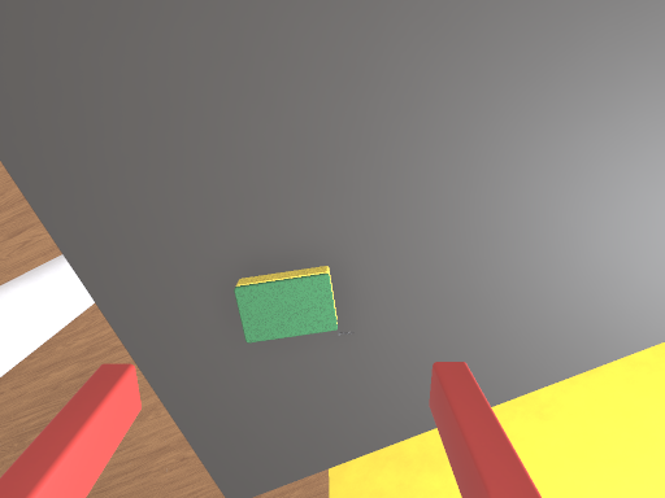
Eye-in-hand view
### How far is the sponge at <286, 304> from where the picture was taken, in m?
0.418 meters

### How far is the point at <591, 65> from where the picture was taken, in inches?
15.3 inches

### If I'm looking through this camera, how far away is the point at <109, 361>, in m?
1.159 meters

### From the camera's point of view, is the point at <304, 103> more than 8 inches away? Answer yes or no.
Yes

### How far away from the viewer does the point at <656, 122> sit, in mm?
405 millimeters

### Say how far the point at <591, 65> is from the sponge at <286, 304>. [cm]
36.7 centimeters

